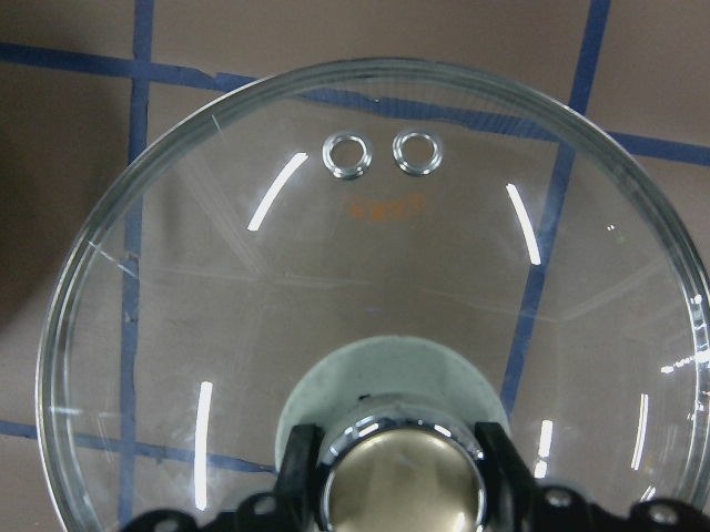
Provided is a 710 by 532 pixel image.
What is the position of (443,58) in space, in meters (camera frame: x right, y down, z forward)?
(0.043, -0.108, 0.270)

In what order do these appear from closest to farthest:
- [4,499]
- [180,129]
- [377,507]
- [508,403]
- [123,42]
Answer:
[377,507] → [180,129] → [123,42] → [508,403] → [4,499]

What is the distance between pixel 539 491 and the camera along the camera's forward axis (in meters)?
0.113

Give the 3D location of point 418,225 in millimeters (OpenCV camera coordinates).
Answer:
(32, -21, 284)

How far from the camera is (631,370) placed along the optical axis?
28.8cm

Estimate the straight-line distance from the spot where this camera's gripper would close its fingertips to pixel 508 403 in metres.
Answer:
0.172

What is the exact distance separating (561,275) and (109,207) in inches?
9.10

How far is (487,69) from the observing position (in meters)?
0.271

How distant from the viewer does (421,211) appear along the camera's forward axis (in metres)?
0.281

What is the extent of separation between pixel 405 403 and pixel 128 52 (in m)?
0.246

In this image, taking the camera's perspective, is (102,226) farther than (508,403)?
No

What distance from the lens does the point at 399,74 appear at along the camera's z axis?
0.656ft

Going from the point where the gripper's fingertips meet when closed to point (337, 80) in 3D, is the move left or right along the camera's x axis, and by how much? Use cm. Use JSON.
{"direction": "left", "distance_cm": 2.0}

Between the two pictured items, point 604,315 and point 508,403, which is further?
point 508,403

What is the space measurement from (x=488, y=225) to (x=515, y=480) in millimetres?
181

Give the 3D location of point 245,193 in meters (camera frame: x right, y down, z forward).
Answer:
(-0.061, -0.036, 0.268)

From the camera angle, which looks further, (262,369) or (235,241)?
(262,369)

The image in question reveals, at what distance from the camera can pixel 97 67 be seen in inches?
10.92

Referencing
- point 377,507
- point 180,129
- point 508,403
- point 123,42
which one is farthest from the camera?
point 508,403

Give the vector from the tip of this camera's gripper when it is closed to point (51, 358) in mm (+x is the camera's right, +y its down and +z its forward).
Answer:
(-129, -23, 36)

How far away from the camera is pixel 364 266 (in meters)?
0.291

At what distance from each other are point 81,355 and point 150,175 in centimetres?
15.1

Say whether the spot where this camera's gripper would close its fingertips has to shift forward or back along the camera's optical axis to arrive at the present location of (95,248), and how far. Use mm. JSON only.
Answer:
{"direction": "forward", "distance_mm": 39}

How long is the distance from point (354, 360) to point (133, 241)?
0.171 metres

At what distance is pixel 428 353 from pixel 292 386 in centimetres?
16.8

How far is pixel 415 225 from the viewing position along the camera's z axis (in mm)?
284

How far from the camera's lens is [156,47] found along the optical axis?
0.898ft
